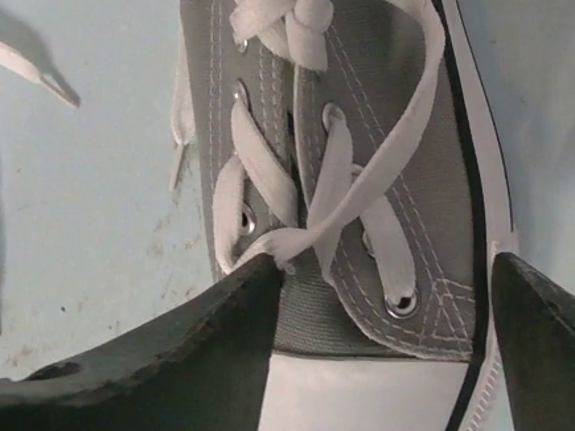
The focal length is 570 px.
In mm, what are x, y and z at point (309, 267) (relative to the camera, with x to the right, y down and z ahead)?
(6, 12, 136)

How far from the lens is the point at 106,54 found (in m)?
0.230

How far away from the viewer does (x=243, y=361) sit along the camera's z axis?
0.115 meters

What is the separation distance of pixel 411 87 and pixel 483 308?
6.1 cm

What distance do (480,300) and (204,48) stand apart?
3.73 inches

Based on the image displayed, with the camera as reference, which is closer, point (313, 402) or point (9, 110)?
point (313, 402)

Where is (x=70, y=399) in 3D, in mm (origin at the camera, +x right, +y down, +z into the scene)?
(-22, 19, 65)

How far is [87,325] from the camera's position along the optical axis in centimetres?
24.9

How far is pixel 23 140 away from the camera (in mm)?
254

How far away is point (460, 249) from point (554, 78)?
61mm

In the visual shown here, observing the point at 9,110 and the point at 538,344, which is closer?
the point at 538,344

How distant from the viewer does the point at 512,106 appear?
0.163m

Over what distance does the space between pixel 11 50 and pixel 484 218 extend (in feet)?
0.661

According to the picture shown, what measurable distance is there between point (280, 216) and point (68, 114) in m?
0.143

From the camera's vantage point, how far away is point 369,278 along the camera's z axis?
0.138m

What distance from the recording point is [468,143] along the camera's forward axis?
0.148 metres

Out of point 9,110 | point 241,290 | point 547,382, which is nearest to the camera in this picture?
point 547,382

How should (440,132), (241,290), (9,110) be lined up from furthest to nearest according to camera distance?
(9,110) → (440,132) → (241,290)

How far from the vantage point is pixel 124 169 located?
23.2 cm

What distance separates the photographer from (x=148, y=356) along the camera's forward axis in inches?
3.46

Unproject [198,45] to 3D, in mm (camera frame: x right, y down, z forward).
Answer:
(-21, -41, 141)

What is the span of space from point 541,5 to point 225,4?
93 millimetres

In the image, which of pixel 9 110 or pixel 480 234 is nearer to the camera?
pixel 480 234
